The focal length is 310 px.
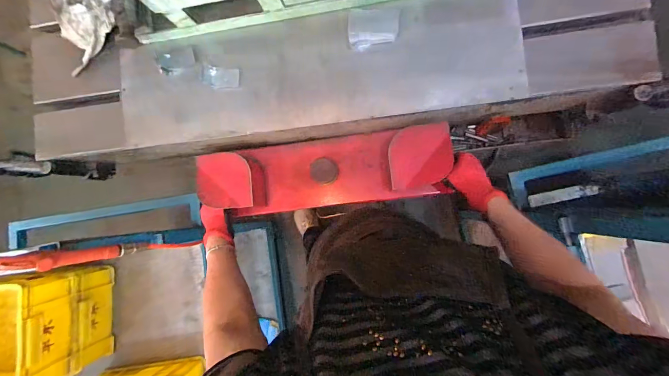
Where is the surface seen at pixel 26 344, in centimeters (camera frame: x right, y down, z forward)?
(-65.2, 33.2, 65.0)

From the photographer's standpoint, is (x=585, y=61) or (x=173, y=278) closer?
(x=585, y=61)

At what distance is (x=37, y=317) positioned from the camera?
2.232 ft

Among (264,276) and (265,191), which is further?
(264,276)

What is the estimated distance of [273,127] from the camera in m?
0.625

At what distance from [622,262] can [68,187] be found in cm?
212.0

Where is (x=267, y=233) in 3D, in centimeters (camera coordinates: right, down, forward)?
(-30.1, 20.6, 137.8)

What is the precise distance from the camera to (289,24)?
22.85 inches

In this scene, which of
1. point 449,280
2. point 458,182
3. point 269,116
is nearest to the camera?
point 449,280

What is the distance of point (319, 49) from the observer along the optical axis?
1.971ft

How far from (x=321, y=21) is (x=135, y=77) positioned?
0.415 m

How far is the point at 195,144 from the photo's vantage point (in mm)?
666

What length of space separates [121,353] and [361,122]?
932 millimetres

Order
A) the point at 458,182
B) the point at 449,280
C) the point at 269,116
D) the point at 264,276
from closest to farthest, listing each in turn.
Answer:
the point at 449,280, the point at 458,182, the point at 269,116, the point at 264,276

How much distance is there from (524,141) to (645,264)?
0.381 m

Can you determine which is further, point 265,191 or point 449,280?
point 265,191

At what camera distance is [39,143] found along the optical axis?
687 mm

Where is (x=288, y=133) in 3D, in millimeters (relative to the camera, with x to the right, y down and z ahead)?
(-95, -110, 626)

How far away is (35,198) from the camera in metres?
1.548

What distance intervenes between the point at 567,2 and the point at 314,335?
849 millimetres

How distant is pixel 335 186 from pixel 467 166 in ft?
0.925

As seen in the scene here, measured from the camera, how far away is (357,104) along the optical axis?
2.011 ft

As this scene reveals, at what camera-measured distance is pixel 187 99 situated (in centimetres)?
65.0
